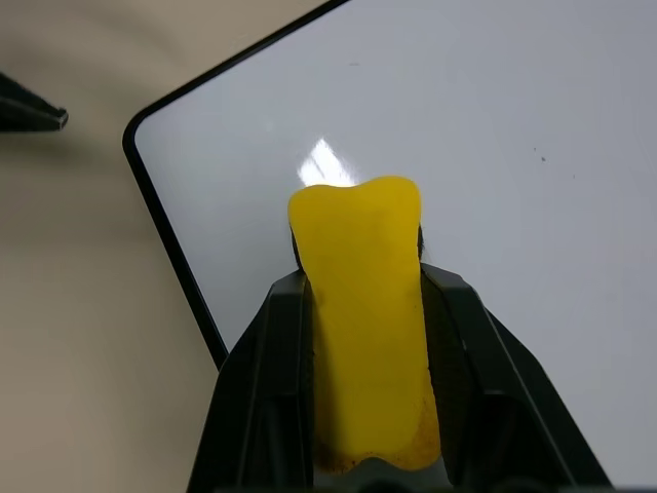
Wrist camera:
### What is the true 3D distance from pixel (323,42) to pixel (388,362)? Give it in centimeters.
Approx. 10.5 centimeters.

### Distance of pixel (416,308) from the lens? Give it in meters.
Approx. 0.091 meters.

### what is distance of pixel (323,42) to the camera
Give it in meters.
Approx. 0.134 meters.

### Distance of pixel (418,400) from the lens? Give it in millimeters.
Approx. 85 millimeters.

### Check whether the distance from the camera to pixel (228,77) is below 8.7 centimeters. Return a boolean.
False

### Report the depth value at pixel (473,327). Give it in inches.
Approx. 2.8 inches.

